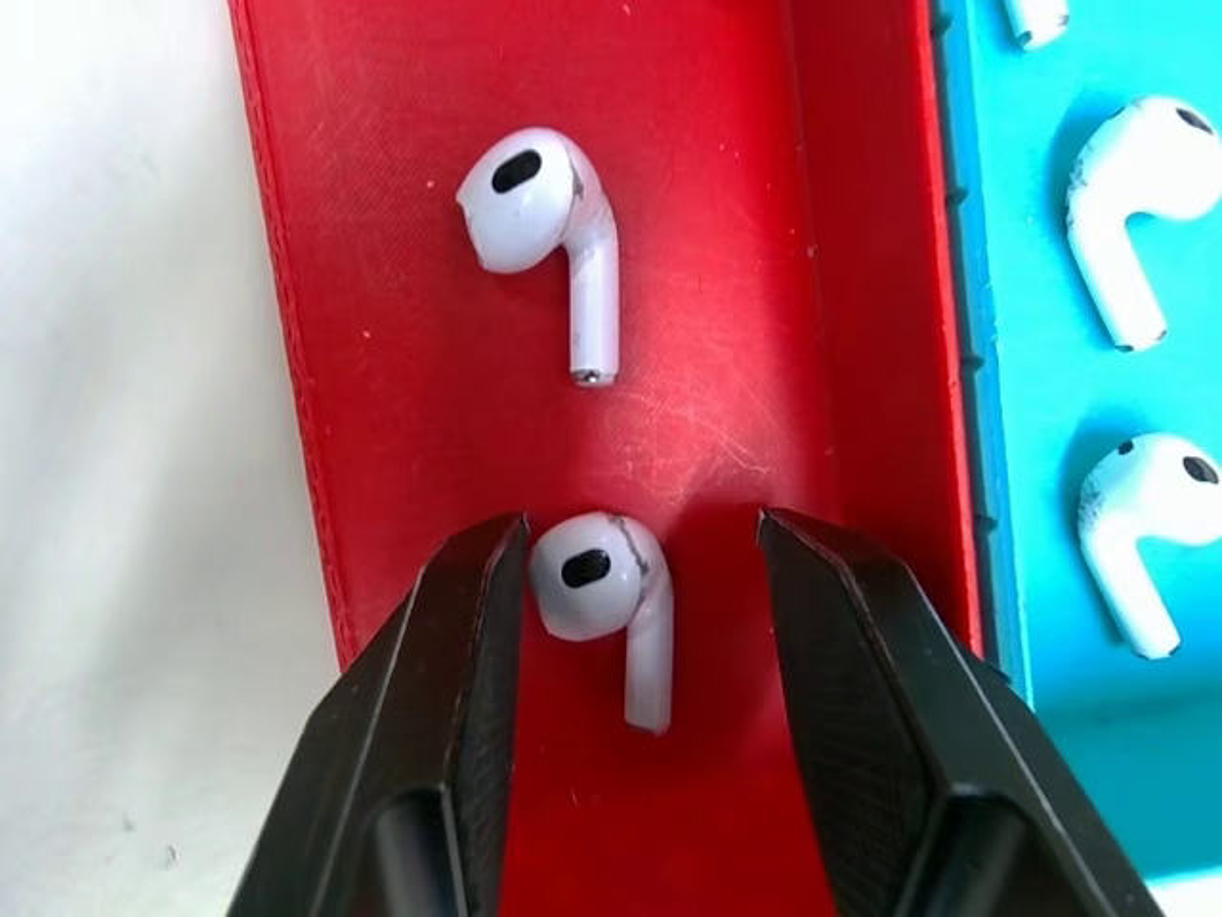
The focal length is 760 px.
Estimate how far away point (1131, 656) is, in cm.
11.6
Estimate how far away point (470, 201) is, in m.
0.09
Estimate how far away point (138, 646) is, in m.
0.10
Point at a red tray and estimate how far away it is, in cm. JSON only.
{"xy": [757, 134], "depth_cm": 10.4}
